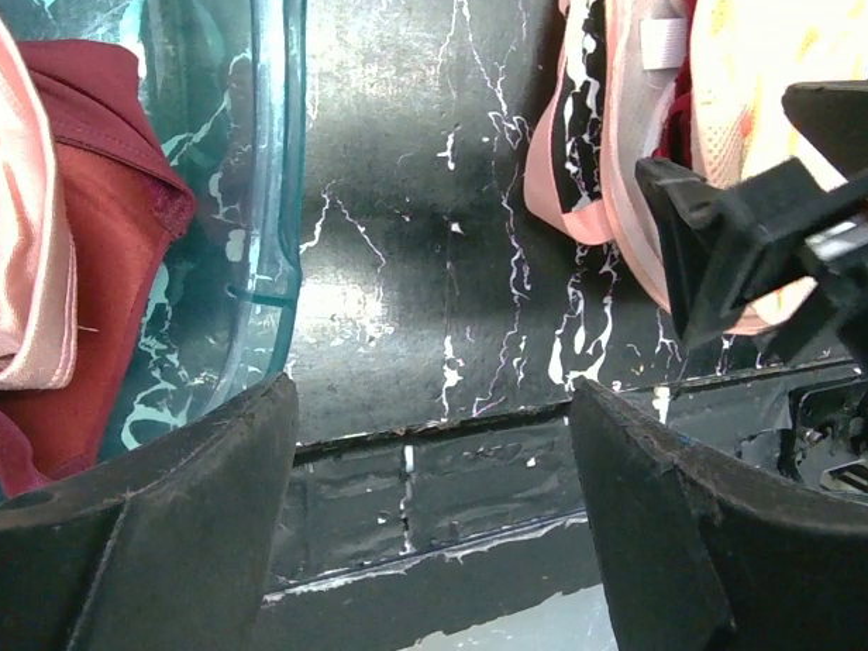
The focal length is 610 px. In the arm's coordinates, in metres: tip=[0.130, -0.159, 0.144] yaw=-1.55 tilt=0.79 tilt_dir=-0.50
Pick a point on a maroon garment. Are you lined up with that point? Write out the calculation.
Maroon garment: at (19, 436)
Where the gripper would land if lowered vertically: (300, 301)
Gap right in the image: about -0.096 m
Gap up in the image: about -0.018 m
Image right, in the arm's axes = (cos(yaw), sin(yaw)) = (cos(-1.55), sin(-1.55)) = (0.021, -1.000)
Image up, in the arm's axes = (-sin(yaw), cos(yaw)) = (1.000, 0.021)
Move = gap right * image right + gap up * image up = -0.096 * (0.021, -1.000) + (-0.018) * (1.000, 0.021) = (-0.020, 0.096) m
Goal = tip + move = (0.130, -0.159) + (-0.020, 0.096) = (0.110, -0.063) m
Distance to move = sqrt((-0.020)^2 + 0.096^2) = 0.098 m
Lined up (within 0.02 m)? 0.098 >= 0.02, so no
